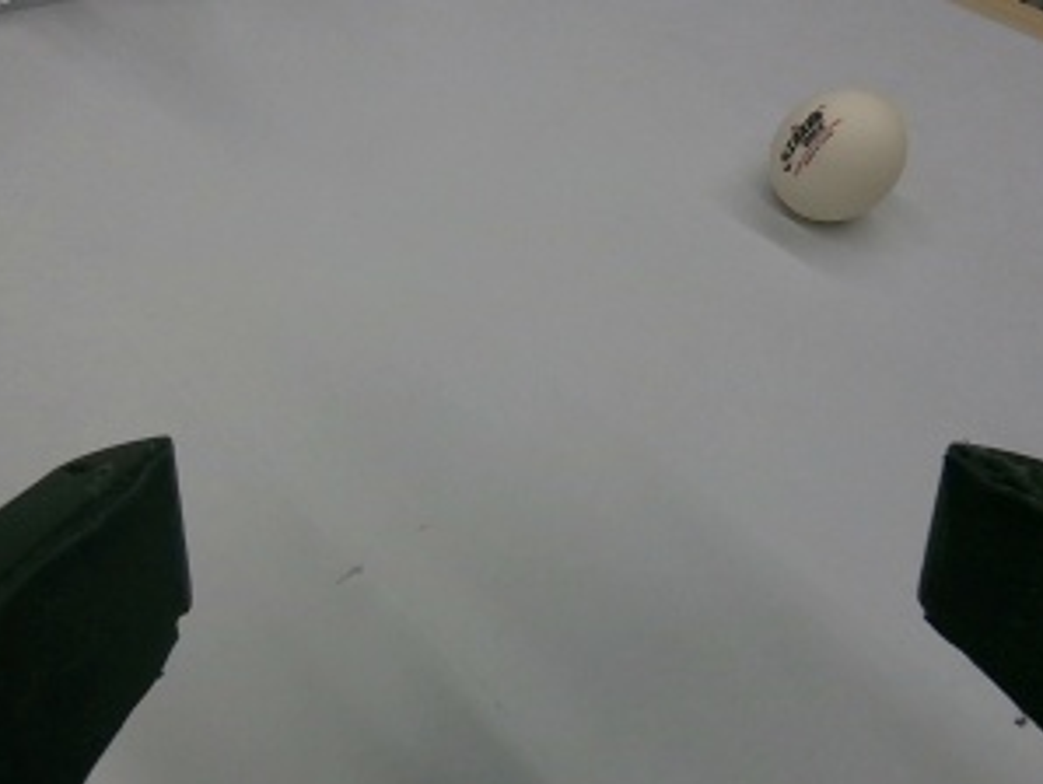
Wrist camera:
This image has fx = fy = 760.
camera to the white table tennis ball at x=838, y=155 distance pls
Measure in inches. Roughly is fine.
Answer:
It's 9in away.
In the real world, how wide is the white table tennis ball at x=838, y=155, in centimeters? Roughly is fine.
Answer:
About 4cm.
